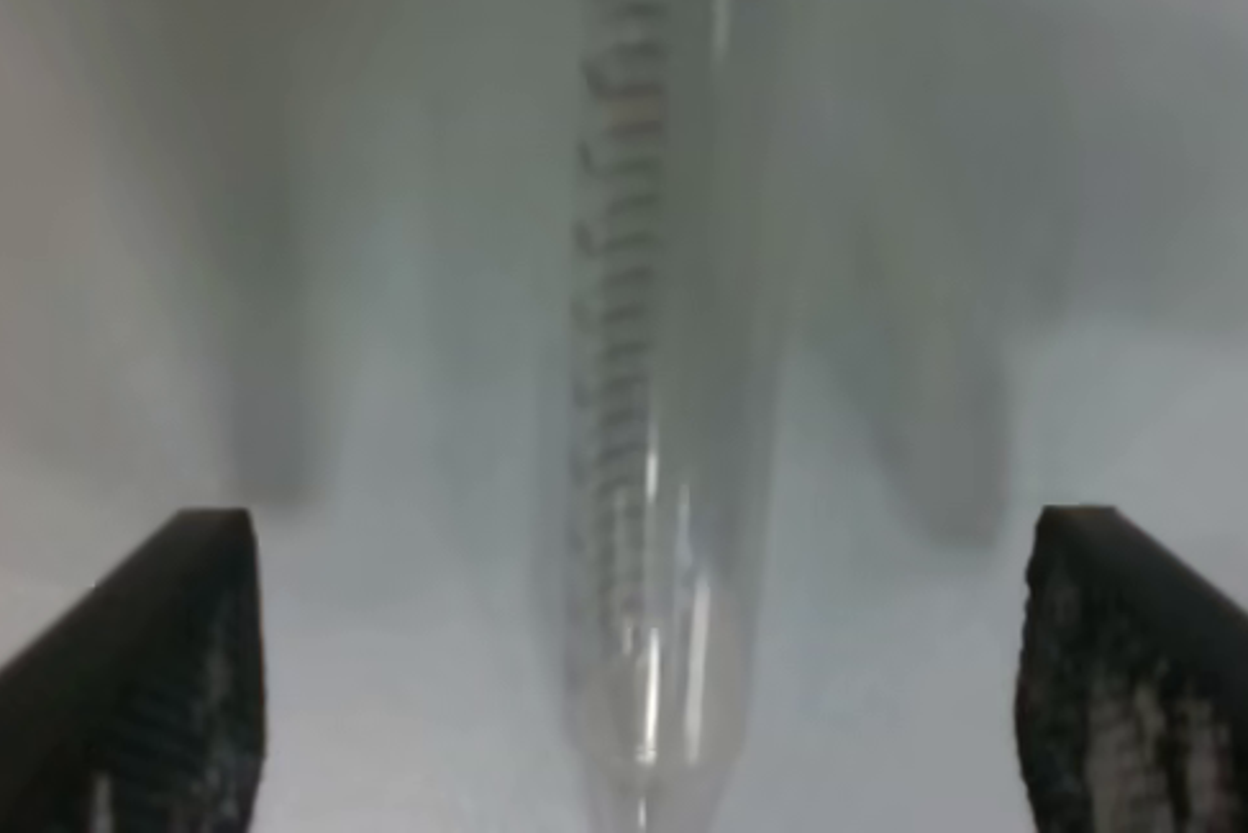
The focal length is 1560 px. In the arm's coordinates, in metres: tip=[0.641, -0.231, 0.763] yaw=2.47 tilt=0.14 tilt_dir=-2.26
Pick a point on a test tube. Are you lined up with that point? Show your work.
Test tube: at (652, 270)
Where the gripper would land: (614, 520)
Offset right in the image: about 0.002 m
Offset up in the image: about 0.023 m
Image right, in the arm's axes = (cos(yaw), sin(yaw)) = (cos(2.47), sin(2.47)) = (-0.783, 0.622)
Image up, in the arm's axes = (-sin(yaw), cos(yaw)) = (-0.622, -0.783)
Move = offset right * image right + offset up * image up = 0.002 * (-0.783, 0.622) + 0.023 * (-0.622, -0.783) = (-0.016, -0.017) m
New position = tip + move = (0.641, -0.231) + (-0.016, -0.017) = (0.625, -0.248) m
Length of the move = sqrt((-0.016)^2 + (-0.017)^2) = 0.023 m
Lined up (within 0.02 m)? 0.023 >= 0.02, so no
